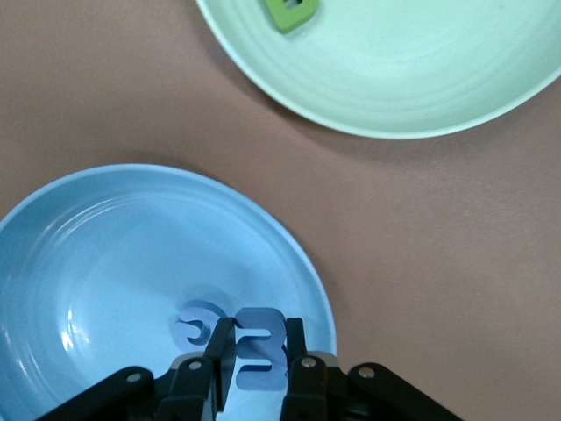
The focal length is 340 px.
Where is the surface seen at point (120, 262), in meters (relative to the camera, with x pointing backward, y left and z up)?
(-0.204, 0.098, -0.031)

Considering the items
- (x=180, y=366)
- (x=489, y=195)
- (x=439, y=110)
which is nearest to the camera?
(x=180, y=366)

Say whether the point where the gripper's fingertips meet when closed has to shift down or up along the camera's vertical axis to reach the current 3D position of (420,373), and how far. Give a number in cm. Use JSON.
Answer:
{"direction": "down", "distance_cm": 4.4}

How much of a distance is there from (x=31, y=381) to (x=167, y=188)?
0.144 metres

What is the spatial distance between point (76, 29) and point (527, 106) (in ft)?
0.820

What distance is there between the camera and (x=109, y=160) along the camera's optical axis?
0.195 meters

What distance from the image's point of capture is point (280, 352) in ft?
0.443

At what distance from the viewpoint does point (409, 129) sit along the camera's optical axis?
6.48 inches

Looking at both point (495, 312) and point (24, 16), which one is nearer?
point (24, 16)

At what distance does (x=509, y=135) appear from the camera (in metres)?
0.187

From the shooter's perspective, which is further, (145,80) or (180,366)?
(145,80)

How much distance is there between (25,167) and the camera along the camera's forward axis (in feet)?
0.648

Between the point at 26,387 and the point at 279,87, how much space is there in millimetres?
225

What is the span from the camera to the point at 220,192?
18.1 cm

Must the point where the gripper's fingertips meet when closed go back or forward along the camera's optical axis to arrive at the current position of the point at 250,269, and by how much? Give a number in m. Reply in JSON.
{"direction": "forward", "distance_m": 0.036}

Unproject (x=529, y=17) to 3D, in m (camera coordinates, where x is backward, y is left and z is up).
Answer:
(-0.172, -0.126, 0.099)

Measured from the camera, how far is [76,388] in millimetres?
212

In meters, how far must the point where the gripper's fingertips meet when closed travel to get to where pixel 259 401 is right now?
0.073

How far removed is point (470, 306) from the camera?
0.678 feet

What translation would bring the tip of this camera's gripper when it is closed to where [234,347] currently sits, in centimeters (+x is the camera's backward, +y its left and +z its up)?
(1.2, 1.1, -0.1)

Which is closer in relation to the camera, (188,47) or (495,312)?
(188,47)

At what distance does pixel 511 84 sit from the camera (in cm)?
16.5

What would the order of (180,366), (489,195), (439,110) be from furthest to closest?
1. (489,195)
2. (439,110)
3. (180,366)

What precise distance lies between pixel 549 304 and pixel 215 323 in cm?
20.3

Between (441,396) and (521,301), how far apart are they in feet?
0.258

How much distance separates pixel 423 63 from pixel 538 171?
91 mm

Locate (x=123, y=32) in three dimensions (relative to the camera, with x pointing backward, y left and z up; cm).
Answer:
(-18.3, 8.7, 9.8)
